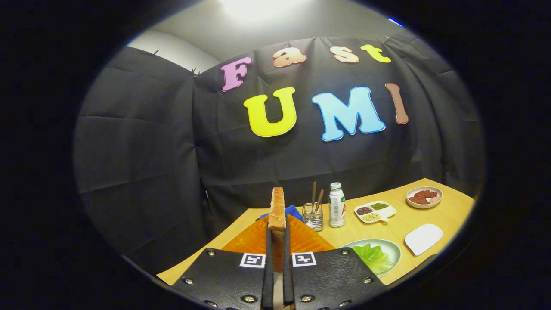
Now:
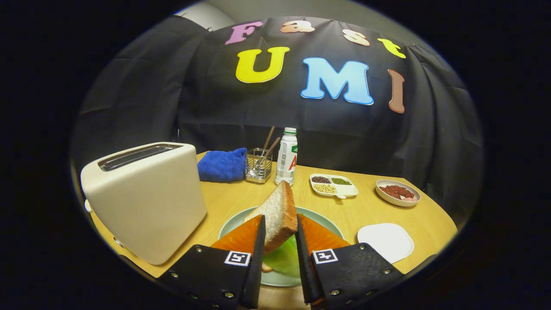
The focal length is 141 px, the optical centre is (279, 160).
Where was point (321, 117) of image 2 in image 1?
[346, 155]
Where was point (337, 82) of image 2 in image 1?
[350, 116]
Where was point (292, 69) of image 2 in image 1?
[304, 112]
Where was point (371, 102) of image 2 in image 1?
[383, 127]
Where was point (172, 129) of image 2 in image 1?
[200, 192]
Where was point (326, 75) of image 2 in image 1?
[339, 111]
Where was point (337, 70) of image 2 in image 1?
[346, 103]
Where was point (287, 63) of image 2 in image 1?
[298, 107]
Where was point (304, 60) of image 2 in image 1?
[313, 99]
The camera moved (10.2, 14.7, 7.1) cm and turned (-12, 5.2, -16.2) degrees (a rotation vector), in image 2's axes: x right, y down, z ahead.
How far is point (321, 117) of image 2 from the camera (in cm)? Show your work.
In image 1: (346, 155)
Lens distortion: too large to triangulate
Depth ≈ 61.2 cm
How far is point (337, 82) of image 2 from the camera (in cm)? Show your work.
In image 1: (350, 116)
Lens distortion: too large to triangulate
Depth ≈ 53.9 cm
